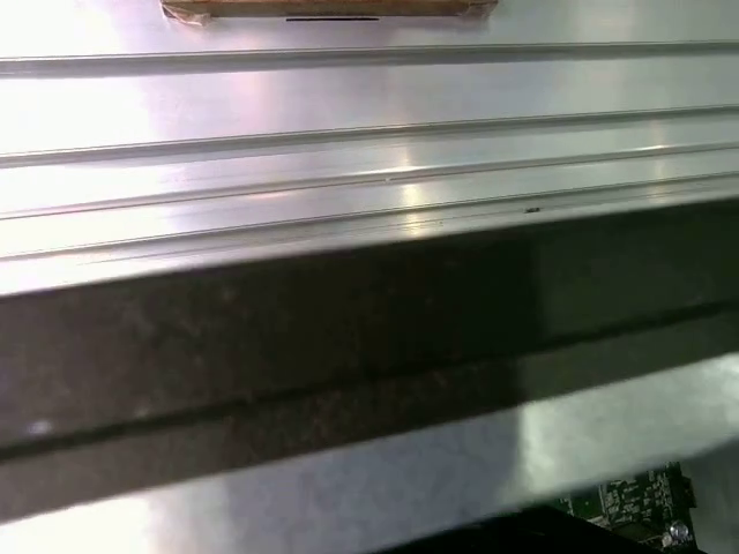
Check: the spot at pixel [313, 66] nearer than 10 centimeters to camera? no
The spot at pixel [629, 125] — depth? 24.9 centimeters
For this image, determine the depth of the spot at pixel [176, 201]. 19.7 centimeters
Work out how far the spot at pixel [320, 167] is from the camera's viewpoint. 21.1 centimeters
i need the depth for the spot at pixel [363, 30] 21.7 centimeters
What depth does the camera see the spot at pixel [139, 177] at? 19.2 centimeters
